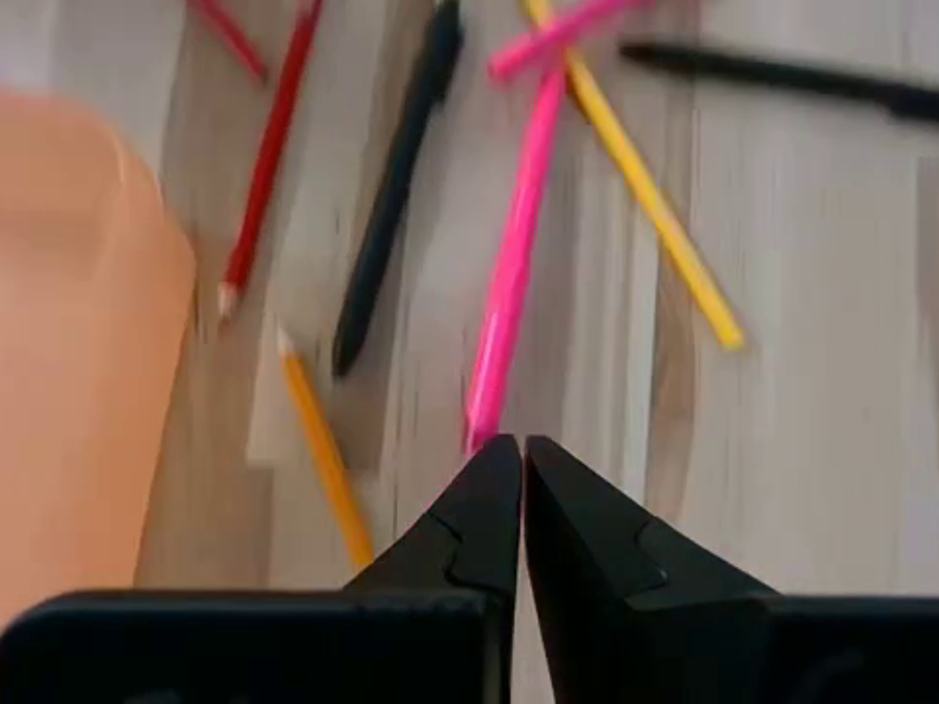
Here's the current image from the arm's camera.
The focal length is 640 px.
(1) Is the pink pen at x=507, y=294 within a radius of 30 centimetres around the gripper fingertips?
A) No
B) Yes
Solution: B) Yes
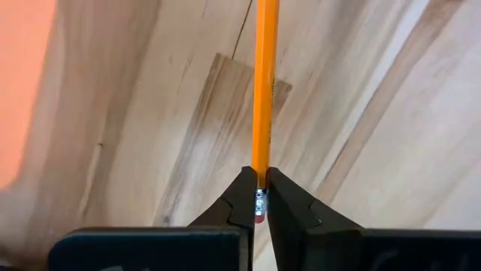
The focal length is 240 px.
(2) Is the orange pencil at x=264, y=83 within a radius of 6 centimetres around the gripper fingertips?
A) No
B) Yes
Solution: B) Yes
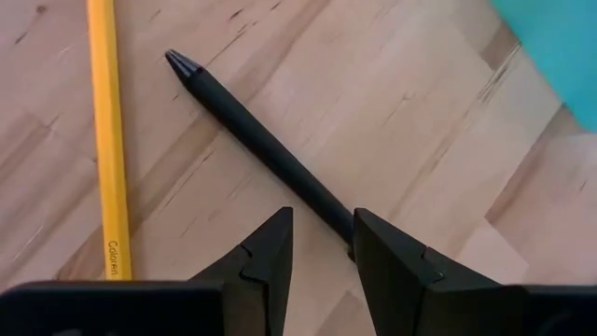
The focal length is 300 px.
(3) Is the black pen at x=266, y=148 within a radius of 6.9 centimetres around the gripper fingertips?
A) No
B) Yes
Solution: B) Yes
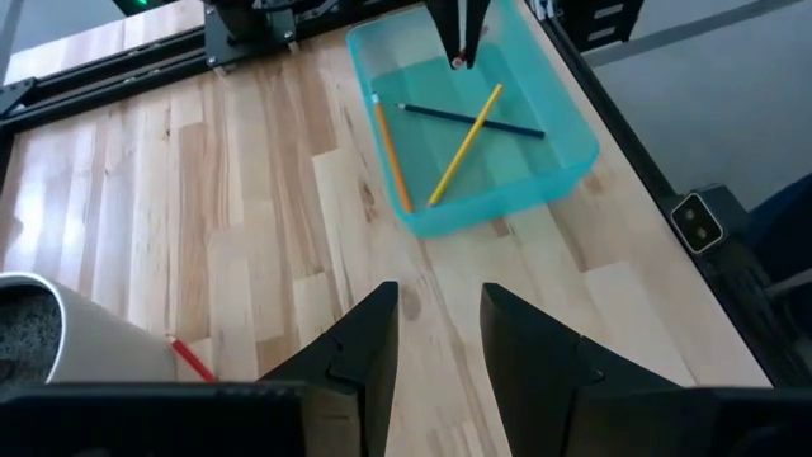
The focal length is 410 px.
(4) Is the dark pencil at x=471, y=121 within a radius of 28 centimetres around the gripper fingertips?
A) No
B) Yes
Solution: A) No
